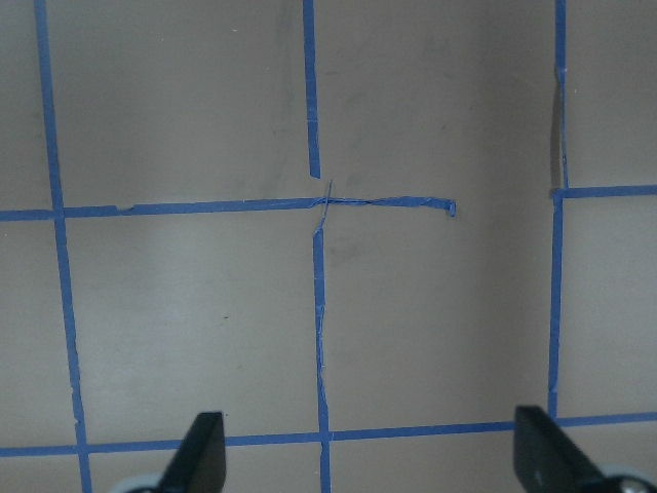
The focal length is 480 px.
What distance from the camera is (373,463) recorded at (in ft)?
1.621

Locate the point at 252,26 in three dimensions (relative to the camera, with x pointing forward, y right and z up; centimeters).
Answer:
(43.4, -7.1, 20.2)

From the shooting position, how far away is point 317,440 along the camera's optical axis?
488mm

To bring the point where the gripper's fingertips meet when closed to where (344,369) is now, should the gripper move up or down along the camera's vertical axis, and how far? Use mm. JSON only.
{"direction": "down", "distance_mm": 64}

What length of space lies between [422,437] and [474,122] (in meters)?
0.320

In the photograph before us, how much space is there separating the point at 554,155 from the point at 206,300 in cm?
36.6

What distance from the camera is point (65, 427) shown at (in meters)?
0.475

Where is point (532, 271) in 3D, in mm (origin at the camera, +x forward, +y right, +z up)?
(475, 202, -23)

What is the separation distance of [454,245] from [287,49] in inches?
9.58

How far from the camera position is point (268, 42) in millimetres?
436

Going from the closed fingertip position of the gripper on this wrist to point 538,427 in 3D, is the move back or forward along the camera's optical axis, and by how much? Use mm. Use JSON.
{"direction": "back", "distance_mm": 31}

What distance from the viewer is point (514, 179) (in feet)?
1.516

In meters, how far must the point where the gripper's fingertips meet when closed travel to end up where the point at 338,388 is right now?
0.333

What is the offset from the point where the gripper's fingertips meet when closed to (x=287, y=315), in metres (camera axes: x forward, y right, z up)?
(0.310, -0.054, -0.009)

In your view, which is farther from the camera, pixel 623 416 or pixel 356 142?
pixel 623 416

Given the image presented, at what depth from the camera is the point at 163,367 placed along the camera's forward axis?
472 mm

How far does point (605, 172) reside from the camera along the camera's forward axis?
18.30 inches

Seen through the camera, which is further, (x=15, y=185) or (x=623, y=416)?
(x=623, y=416)

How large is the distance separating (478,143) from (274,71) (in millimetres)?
204

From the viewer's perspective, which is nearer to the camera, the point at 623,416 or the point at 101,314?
the point at 101,314

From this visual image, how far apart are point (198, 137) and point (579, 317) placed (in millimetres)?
416

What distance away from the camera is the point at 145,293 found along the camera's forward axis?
18.18 inches

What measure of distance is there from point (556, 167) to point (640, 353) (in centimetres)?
21.5

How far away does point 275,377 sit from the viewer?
47.8 centimetres

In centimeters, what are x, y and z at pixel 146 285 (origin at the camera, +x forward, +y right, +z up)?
(46.1, -17.8, -3.6)
